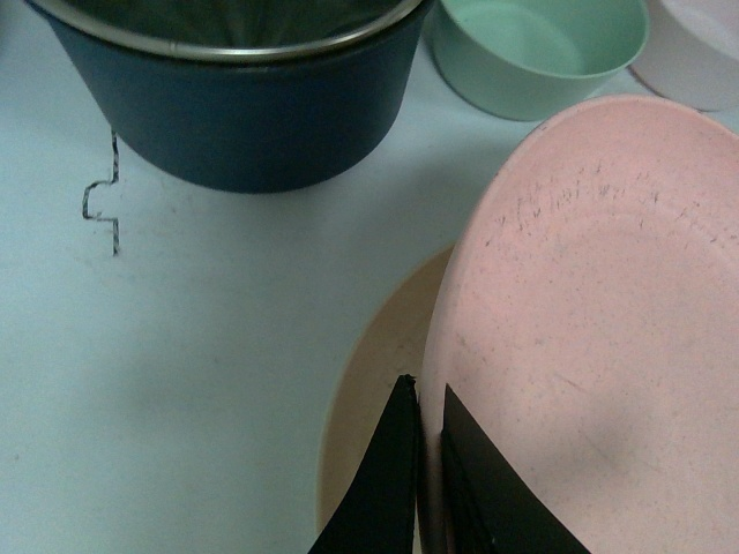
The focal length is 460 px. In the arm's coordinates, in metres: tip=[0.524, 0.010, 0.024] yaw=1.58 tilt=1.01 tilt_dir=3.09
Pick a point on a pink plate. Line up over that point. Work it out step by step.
Pink plate: pixel (583, 335)
Going straight down, the gripper lands at: (409, 380)
Gap right in the picture ≈ 0.062 m
Gap up in the picture ≈ 0.025 m
Picture right, in the arm's axes = (cos(yaw), sin(yaw)) = (cos(1.58), sin(1.58)) = (-0.009, 1.000)
Picture up, in the arm's axes = (-sin(yaw), cos(yaw)) = (-1.000, -0.009)
Move = gap right × picture right + gap up × picture up = 0.062 × (-0.009, 1.000) + 0.025 × (-1.000, -0.009) = (-0.026, 0.062) m
Goal = tip + move = (0.524, 0.010) + (-0.026, 0.062) = (0.498, 0.072) m
Distance to move = √((-0.026)² + 0.062²) = 0.067 m
Lined up to begin with (within 0.02 m)? 0.067 ≥ 0.02, so no
